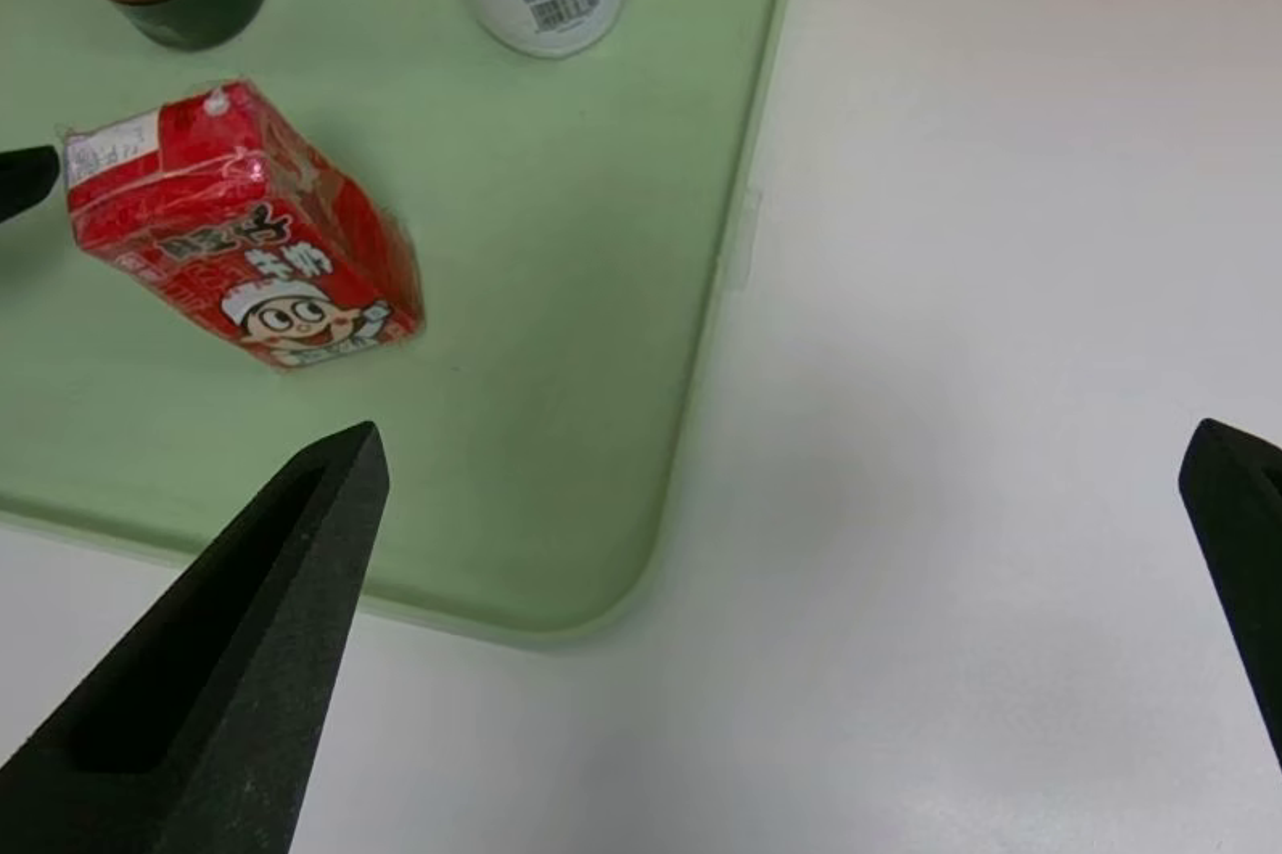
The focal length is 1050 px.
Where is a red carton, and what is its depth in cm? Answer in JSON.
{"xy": [213, 206], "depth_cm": 22.7}
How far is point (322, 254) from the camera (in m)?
0.25
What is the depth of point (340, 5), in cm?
33.0
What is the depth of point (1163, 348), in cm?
28.3
